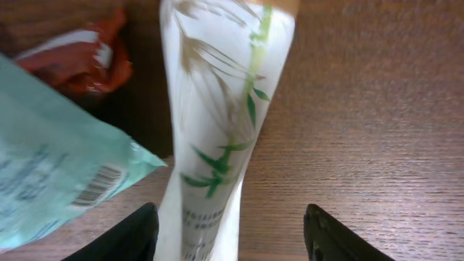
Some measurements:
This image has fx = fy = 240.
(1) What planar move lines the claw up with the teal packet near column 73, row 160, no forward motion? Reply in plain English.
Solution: Along its own axes, the gripper should go toward the teal packet near column 73, row 160 by 6.5cm to the left and 1.9cm up.
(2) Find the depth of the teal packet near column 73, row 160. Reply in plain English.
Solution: In this image, the depth of the teal packet near column 73, row 160 is roughly 9.7cm.
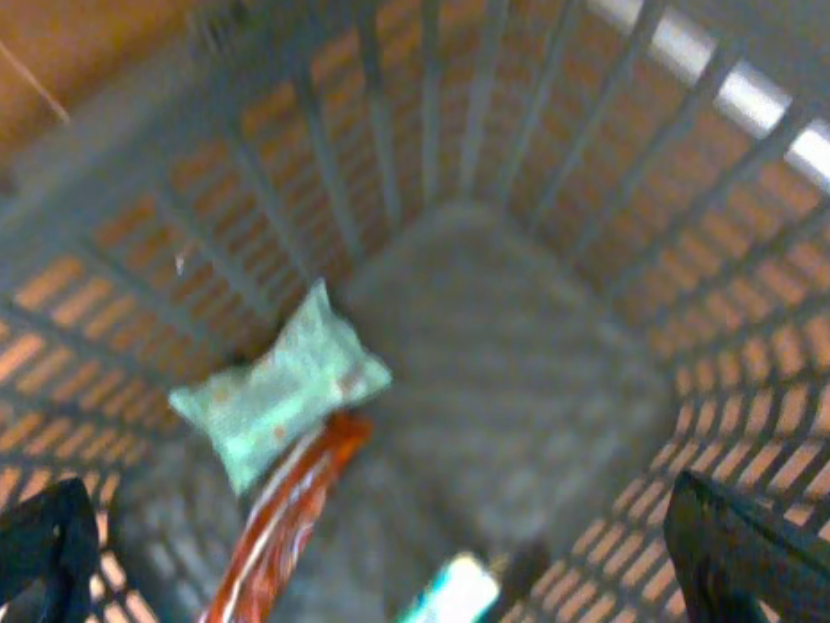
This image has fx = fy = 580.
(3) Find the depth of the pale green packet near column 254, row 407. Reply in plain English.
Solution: In this image, the depth of the pale green packet near column 254, row 407 is roughly 36.2cm.
